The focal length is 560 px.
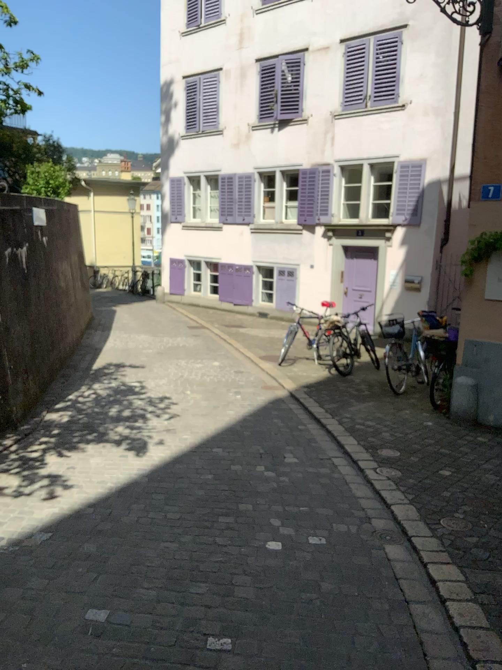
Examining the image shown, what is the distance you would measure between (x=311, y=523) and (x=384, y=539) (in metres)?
0.46

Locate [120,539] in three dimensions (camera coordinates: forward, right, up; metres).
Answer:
(3.14, -0.74, -1.16)

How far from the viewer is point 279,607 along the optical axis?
8.44 ft

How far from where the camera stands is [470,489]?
4145 millimetres

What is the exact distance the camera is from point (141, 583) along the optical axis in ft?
8.83

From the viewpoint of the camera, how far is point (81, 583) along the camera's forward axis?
2.66 metres

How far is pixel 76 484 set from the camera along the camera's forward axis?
13.0 ft

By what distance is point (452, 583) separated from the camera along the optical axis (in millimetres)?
2822

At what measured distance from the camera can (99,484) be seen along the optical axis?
3990 mm

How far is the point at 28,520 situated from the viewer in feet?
10.9

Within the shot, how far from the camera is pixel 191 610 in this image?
98.5 inches

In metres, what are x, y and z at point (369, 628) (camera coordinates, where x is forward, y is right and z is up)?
(2.46, 0.51, -1.30)

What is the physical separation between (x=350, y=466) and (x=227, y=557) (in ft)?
6.23

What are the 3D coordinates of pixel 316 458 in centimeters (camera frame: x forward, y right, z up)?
(482, 55, -108)
